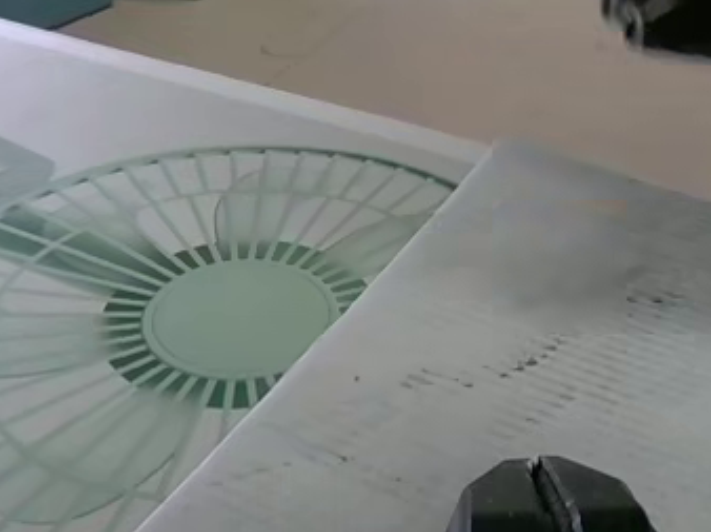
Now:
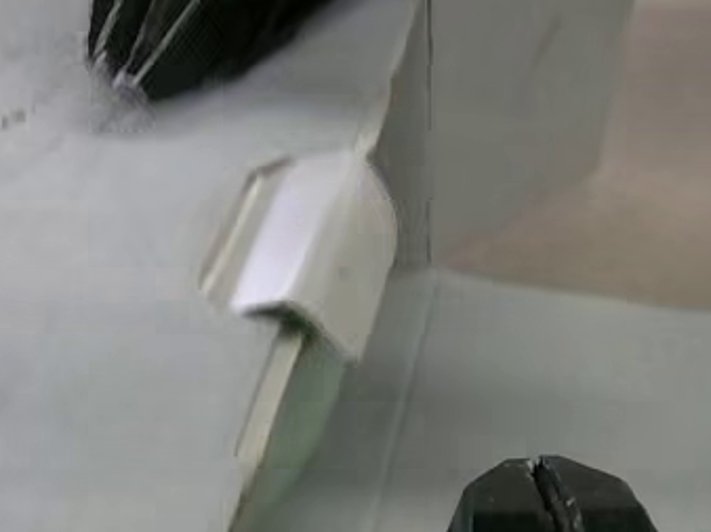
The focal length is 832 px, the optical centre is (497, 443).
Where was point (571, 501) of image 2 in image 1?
on the gripper
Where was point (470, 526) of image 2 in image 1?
on the gripper
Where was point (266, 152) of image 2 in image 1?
out of view
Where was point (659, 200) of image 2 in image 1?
out of view
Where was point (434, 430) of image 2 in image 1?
out of view
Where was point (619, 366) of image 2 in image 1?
out of view
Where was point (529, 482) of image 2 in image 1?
on the gripper
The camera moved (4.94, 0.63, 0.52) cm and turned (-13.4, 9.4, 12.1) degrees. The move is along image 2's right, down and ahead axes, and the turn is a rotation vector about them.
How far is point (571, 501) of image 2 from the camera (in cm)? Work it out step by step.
Match in image 1: it moves with the camera, so can't triangulate
Estimated depth ~ 7.9 cm
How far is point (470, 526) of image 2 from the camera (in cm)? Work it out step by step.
Match in image 1: it moves with the camera, so can't triangulate
Estimated depth ~ 7.6 cm
